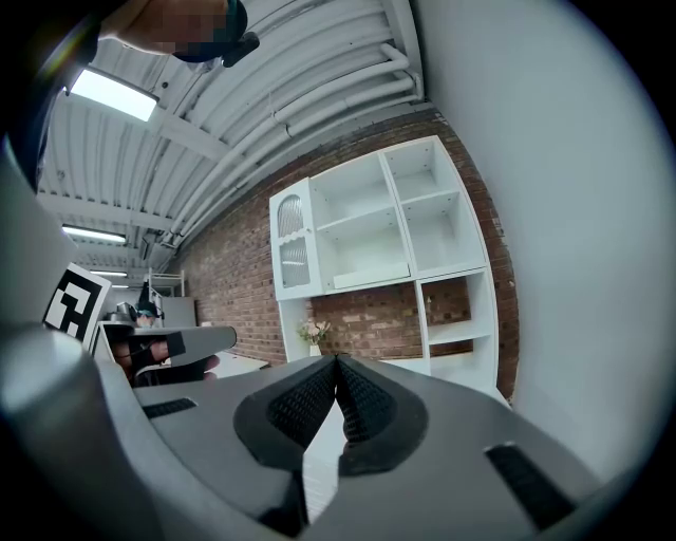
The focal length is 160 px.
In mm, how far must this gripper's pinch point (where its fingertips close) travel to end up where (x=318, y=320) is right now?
1021

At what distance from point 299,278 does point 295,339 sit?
37.7cm

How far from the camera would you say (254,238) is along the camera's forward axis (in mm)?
1439

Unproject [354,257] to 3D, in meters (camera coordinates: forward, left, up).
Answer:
(0.929, -0.096, 0.081)

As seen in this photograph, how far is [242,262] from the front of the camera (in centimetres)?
148.0

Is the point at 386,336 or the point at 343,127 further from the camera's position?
the point at 343,127

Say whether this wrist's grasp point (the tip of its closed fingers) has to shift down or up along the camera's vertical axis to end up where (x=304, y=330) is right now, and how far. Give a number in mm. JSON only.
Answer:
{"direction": "down", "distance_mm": 295}

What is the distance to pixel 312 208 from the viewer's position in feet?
2.57

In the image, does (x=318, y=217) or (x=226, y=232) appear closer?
(x=318, y=217)

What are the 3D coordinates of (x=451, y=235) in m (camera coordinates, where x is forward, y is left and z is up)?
(0.727, -0.599, 0.190)

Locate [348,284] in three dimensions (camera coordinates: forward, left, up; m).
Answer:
(0.681, -0.043, -0.059)

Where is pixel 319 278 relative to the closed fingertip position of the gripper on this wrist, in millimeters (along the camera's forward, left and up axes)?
(621, 78, 19)

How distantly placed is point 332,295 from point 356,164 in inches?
31.52

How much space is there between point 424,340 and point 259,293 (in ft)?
4.32

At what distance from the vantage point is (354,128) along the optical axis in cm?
111.3

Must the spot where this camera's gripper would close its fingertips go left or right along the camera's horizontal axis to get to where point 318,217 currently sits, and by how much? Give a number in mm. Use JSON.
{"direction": "left", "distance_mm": 99}

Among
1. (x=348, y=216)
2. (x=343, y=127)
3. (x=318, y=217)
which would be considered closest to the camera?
(x=318, y=217)

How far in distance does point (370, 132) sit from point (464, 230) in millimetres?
1113

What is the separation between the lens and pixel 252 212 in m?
1.49

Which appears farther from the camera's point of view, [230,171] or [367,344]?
[230,171]

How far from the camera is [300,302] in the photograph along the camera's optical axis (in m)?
1.01

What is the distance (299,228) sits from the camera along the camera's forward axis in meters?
0.81

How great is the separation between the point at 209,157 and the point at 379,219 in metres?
1.74

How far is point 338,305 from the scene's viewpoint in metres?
1.03

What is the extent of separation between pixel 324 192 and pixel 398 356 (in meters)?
1.11

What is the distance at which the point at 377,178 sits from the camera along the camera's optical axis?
34.21 inches

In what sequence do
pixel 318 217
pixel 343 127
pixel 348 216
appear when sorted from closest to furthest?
pixel 318 217 → pixel 348 216 → pixel 343 127
